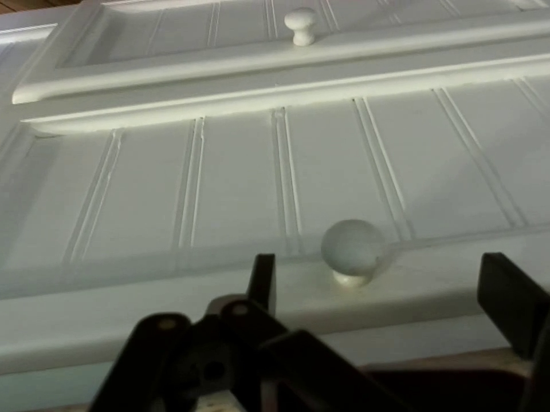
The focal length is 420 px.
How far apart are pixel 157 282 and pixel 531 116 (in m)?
0.240

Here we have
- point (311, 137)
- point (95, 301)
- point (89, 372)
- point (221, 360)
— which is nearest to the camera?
point (221, 360)

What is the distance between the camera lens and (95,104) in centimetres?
30.9

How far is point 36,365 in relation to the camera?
183mm

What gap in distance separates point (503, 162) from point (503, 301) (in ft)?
0.383

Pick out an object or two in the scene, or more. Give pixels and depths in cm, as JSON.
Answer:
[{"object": "white knob", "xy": [301, 26], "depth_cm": 31.6}, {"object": "top drawer", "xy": [242, 67], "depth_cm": 32.4}]

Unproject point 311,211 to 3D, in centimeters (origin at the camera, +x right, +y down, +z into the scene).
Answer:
(2.0, 0.3, 22.3)

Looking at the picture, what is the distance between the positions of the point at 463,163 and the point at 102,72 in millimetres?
275

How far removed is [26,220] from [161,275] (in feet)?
0.324

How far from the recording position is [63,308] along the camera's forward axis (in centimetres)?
19.3

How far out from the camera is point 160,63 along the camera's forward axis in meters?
0.337

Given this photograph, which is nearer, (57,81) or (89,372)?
(89,372)

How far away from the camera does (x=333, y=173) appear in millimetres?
242

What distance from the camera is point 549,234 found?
0.185m

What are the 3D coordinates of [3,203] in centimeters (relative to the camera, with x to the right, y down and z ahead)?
(-15.9, -0.1, 25.9)

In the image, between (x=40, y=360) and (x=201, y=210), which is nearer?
(x=40, y=360)

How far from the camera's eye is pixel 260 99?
0.967 ft

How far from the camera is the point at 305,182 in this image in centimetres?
23.9
